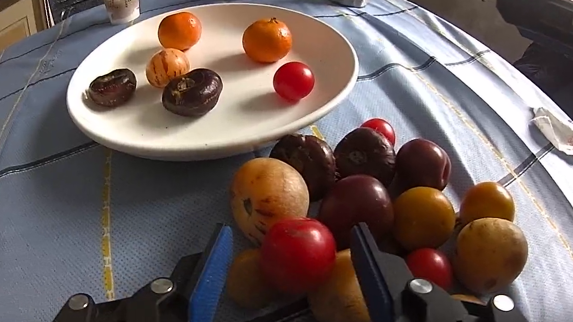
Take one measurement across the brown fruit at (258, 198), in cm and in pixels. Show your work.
Real size: about 3.9 cm
Endpoints: (232, 213), (300, 175)
Size in the image = sqrt((300 - 232)^2 + (213 - 175)^2) = 78 px
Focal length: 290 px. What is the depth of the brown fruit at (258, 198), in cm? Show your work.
Depth = focal length * real size / size in the image = 290 * 3.9 / 78 = 14.5 cm
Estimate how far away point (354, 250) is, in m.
0.105
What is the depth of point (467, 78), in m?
0.302
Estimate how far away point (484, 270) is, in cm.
11.4
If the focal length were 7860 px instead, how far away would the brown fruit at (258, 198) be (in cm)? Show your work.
Depth = focal length * real size / size in the image = 7860 * 3.9 / 78 = 393.0 cm
